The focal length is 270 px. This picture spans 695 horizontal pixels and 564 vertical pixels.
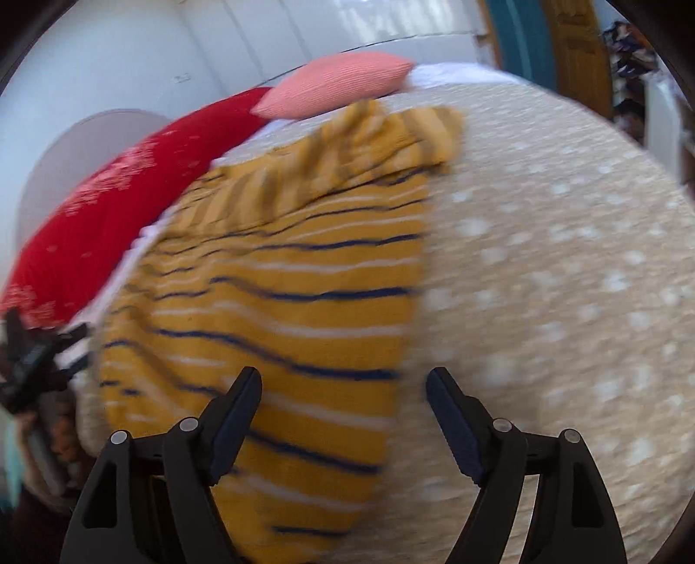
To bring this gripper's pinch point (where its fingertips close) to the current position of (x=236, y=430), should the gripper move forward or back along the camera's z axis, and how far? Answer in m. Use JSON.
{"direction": "back", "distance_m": 0.049}

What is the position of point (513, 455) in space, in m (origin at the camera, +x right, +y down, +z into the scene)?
(0.046, 0.042, 0.053)

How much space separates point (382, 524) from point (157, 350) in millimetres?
212

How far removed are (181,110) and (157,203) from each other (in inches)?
58.23

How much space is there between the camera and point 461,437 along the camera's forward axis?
71mm

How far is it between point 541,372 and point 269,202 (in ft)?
0.872

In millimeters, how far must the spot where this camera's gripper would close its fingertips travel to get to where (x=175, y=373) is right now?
131

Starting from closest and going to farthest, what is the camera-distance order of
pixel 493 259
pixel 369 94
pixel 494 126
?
pixel 493 259 → pixel 494 126 → pixel 369 94

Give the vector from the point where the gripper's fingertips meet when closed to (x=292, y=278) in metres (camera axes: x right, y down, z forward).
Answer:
(-0.036, -0.052, 0.060)

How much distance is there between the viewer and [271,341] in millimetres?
159

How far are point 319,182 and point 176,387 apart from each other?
0.214 m

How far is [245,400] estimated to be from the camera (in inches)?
3.66

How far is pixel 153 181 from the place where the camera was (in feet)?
1.601

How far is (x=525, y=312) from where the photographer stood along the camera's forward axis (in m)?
0.123

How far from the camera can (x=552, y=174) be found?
7.32 inches

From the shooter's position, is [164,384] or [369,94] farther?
[369,94]

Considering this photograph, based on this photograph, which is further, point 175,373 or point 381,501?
point 175,373

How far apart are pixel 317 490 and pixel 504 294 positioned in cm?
14.2

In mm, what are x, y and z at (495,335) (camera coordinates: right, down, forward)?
(81, 19, 124)

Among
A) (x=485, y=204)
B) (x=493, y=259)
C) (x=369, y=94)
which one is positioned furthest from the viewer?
(x=369, y=94)

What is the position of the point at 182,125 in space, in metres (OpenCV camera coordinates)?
(-0.480, -0.527, 0.577)

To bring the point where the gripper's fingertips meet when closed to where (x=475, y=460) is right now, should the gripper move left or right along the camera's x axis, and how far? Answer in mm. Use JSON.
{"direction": "right", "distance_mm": 37}

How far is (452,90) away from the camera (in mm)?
443

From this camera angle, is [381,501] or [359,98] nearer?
[381,501]

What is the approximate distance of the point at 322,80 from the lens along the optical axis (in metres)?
0.509

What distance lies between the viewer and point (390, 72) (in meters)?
0.453

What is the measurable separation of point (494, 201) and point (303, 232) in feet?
0.531
